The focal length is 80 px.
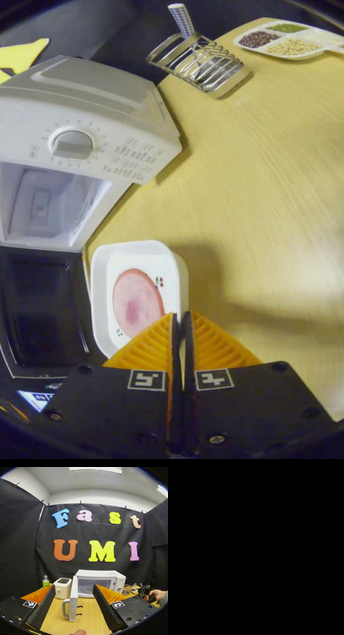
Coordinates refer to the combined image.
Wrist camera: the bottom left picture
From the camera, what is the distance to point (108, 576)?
53.2 centimetres

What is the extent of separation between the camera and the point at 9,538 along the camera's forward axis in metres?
0.532

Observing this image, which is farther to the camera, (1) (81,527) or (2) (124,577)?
(1) (81,527)

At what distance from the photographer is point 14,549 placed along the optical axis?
589mm

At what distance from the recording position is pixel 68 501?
1.206 meters

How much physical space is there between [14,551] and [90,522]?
1009mm

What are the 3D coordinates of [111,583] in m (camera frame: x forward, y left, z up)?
(0.524, -0.211, -0.275)

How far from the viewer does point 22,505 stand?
23.35 inches

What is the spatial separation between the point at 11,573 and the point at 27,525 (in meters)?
0.670

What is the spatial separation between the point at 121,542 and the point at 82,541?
508 mm

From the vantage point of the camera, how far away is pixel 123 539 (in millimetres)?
950

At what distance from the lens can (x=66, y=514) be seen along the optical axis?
98.9 centimetres

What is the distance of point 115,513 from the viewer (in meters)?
1.012

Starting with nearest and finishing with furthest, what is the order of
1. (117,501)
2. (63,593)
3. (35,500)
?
(63,593) → (35,500) → (117,501)

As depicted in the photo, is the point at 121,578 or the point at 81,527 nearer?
the point at 121,578

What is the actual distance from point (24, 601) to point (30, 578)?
0.959 meters

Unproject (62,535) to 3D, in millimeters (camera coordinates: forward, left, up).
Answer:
(959, 272, 228)

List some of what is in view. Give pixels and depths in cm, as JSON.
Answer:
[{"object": "white microwave oven", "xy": [101, 581], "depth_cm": 60.4}]
